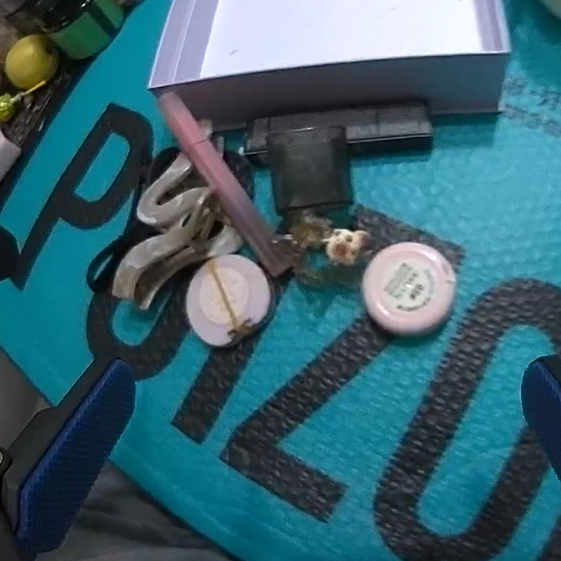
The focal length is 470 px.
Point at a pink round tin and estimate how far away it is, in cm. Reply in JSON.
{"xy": [408, 290], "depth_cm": 23.7}
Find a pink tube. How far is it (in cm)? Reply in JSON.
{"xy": [224, 179], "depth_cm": 26.9}
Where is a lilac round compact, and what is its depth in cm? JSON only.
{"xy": [232, 301], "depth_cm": 26.4}
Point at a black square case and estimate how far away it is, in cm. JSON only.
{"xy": [308, 167], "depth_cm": 25.0}
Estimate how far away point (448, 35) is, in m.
0.305
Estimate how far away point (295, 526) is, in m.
0.221
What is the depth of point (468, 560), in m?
0.195
